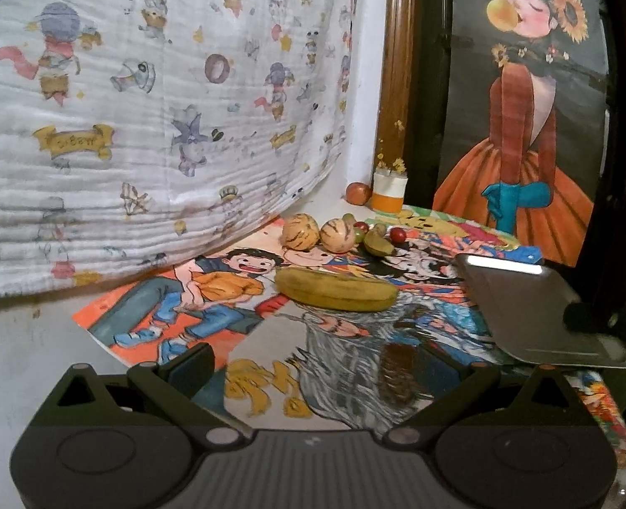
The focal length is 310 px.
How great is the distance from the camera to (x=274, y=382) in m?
0.193

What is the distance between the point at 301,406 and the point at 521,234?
101.0 centimetres

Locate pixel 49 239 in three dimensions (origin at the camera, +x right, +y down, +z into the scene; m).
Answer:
(-0.206, -0.015, 0.179)

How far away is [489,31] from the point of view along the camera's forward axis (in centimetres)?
70.0

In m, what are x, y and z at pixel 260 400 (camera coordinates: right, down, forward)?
(-0.033, 0.091, 0.177)

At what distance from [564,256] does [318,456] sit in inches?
46.22

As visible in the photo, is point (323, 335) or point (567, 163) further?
point (567, 163)

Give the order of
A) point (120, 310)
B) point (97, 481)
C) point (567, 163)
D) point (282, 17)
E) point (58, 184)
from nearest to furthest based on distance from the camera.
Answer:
1. point (97, 481)
2. point (58, 184)
3. point (120, 310)
4. point (282, 17)
5. point (567, 163)

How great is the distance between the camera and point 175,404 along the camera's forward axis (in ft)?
0.213

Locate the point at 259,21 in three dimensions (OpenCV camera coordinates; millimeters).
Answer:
(-67, -295, 306)

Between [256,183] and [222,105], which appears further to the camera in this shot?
[256,183]

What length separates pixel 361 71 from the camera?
738mm

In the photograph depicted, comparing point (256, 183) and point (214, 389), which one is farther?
point (256, 183)

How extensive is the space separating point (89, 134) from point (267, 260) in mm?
271

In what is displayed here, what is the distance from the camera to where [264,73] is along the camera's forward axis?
0.350m

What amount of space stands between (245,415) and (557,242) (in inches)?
43.66

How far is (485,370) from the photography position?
81mm

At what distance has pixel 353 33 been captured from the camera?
64.8 centimetres

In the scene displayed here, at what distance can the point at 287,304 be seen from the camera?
0.988 ft

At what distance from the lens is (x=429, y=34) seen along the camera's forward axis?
0.789 metres

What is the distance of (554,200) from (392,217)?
627 millimetres

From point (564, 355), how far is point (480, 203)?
78.0 cm

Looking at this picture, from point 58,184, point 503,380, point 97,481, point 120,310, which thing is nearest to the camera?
point 97,481
